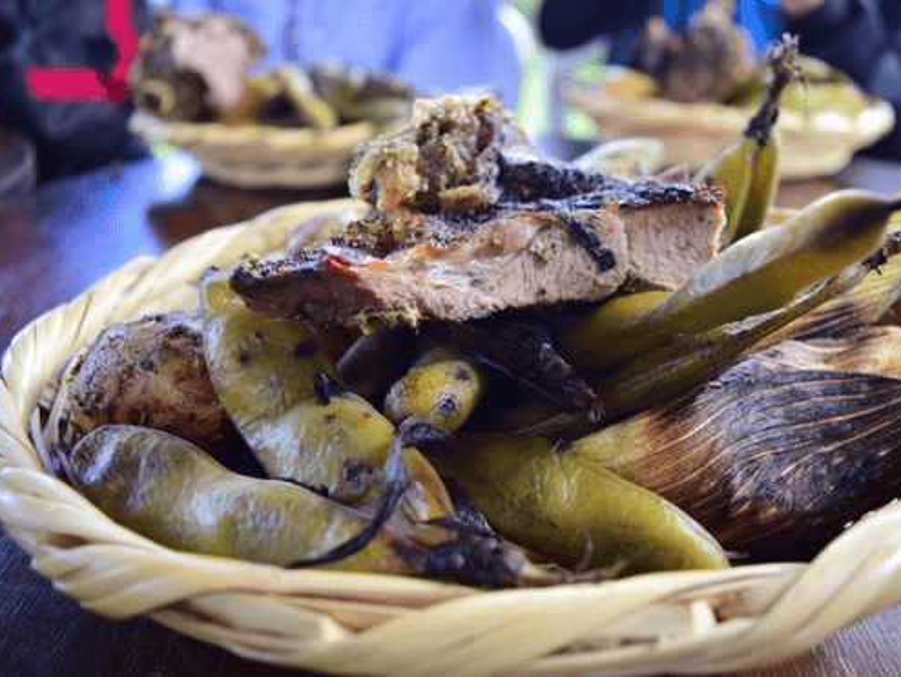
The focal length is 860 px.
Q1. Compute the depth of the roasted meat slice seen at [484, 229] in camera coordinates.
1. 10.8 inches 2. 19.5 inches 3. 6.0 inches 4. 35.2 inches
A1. 1. 10.8 inches

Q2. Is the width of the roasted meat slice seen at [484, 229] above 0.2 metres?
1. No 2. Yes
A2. 1. No

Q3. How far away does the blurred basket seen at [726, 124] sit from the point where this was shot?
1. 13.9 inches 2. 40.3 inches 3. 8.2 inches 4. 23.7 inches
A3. 4. 23.7 inches

